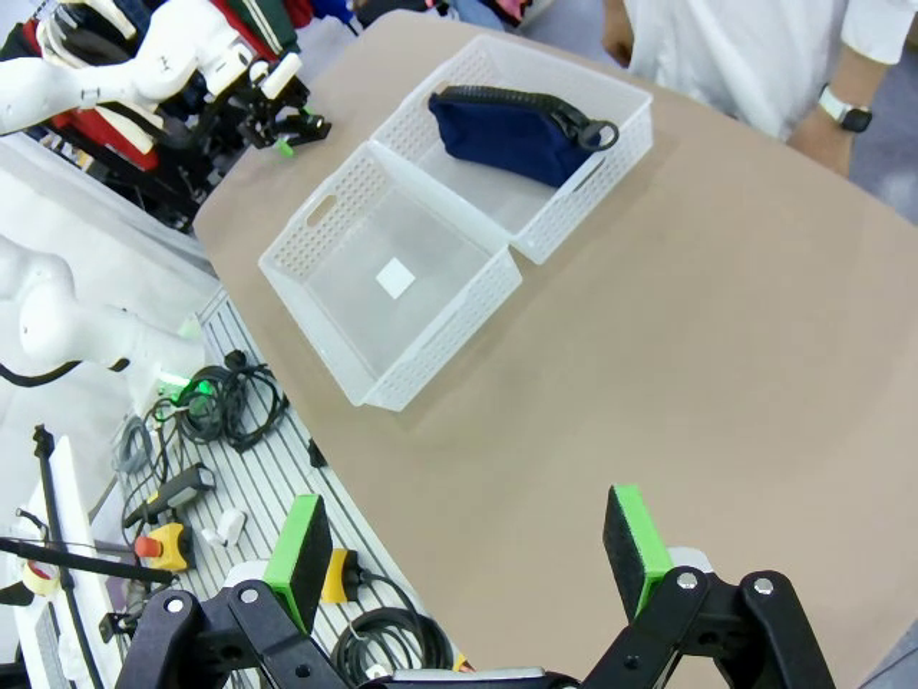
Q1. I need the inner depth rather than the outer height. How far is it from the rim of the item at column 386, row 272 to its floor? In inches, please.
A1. 2.8

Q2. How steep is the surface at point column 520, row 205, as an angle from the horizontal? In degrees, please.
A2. 1

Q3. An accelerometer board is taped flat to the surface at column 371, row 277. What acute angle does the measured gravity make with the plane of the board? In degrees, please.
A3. 89

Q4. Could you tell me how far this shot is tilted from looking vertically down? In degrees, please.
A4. 35

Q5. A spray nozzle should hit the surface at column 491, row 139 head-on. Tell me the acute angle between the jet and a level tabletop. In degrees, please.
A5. 15

